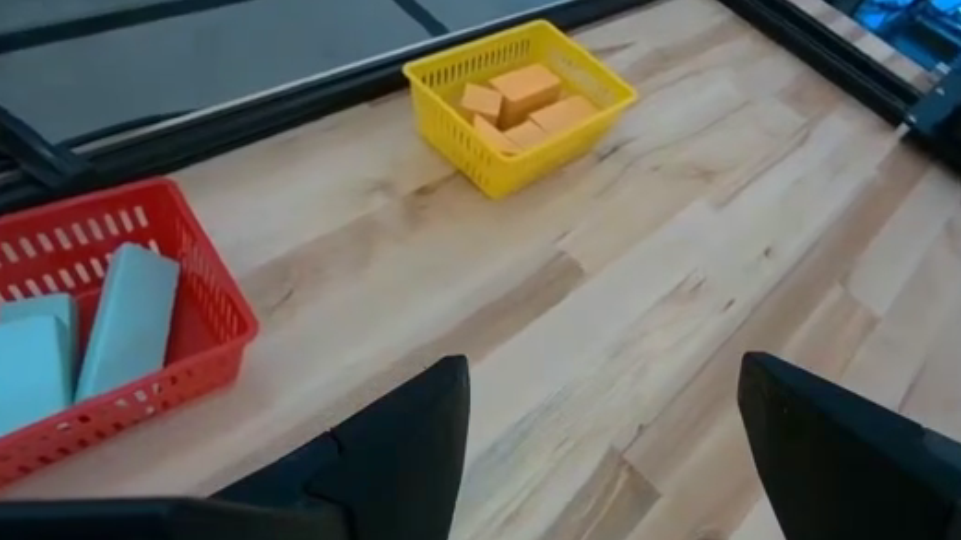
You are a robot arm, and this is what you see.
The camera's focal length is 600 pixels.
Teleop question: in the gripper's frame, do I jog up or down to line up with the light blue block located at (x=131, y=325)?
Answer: down
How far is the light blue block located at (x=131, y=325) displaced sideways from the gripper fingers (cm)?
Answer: 22.0 to the left
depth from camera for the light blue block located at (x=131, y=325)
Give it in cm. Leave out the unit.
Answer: 29.7
